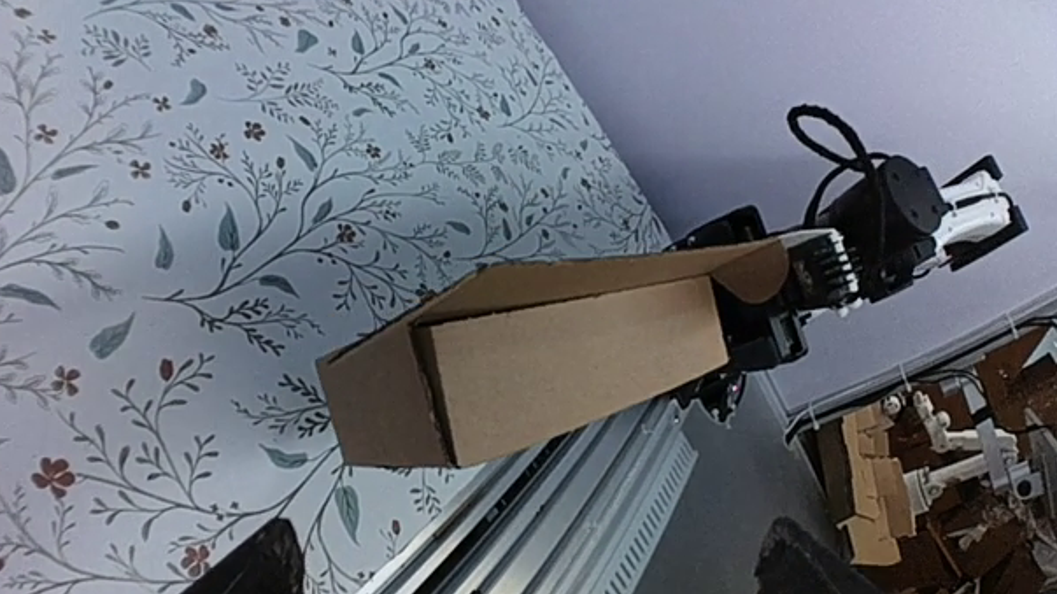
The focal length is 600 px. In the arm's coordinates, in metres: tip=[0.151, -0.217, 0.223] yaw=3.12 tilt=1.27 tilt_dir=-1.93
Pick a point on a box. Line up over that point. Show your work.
Box: at (528, 353)
Where the gripper would land: (172, 580)
Gap right in the image: about 0.061 m
Gap up in the image: about 0.091 m
Image right, in the arm's axes = (cos(yaw), sin(yaw)) = (cos(3.12), sin(3.12)) = (-1.000, 0.022)
Image up, in the arm's axes = (-sin(yaw), cos(yaw)) = (-0.022, -1.000)
Move = gap right * image right + gap up * image up = 0.061 * (-1.000, 0.022) + 0.091 * (-0.022, -1.000) = (-0.063, -0.090) m
Target = tip + move = (0.151, -0.217) + (-0.063, -0.090) = (0.088, -0.307) m
Length of the move = sqrt((-0.063)^2 + (-0.090)^2) = 0.110 m
Lined up to begin with (within 0.02 m)? 0.110 >= 0.02, so no
